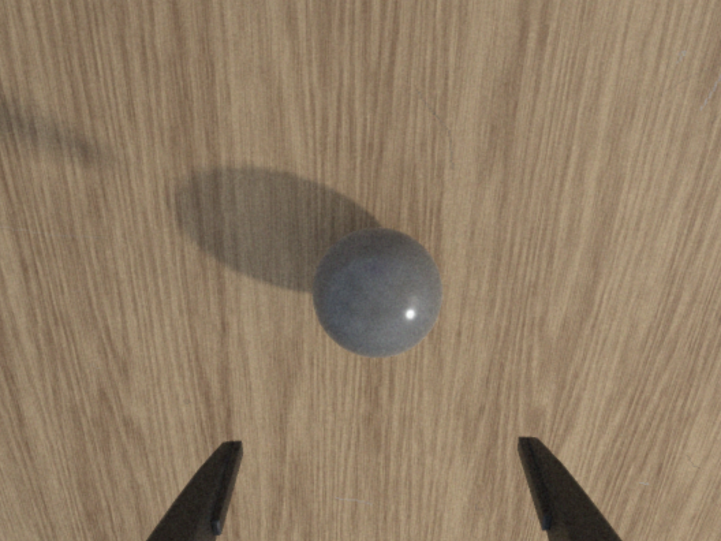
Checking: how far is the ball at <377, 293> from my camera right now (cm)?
19 cm.
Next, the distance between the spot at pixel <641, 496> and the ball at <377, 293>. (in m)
0.18 m.
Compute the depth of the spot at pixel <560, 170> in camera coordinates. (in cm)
21 cm.
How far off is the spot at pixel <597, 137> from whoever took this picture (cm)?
20 cm.
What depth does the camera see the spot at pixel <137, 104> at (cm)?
20 cm.
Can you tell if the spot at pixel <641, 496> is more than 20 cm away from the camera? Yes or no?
Yes.
